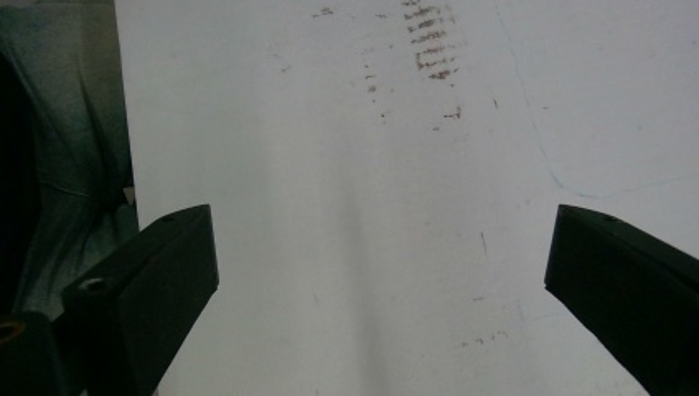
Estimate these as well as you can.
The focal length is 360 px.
Euclidean pixel (493, 241)–the white sheet at pixel (347, 205) (centimeters): 10.8
the white sheet at pixel (347, 205) camera depth (centimeters): 25.7
pixel (281, 40) distance from lens (centimeters): 27.6
distance camera to pixel (493, 241) (centimeters): 25.6
pixel (640, 197) distance from viewpoint (centimeters): 26.5
range pixel (480, 266) to pixel (640, 197) (centimeters): 13.5
